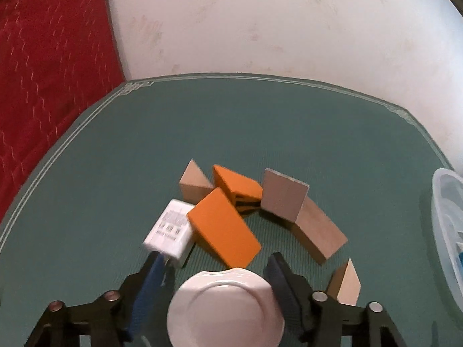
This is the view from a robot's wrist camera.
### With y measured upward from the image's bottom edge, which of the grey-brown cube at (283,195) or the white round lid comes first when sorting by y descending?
The grey-brown cube.

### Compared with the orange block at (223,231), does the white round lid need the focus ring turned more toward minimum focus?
Yes.

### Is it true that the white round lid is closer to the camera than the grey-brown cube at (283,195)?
Yes.

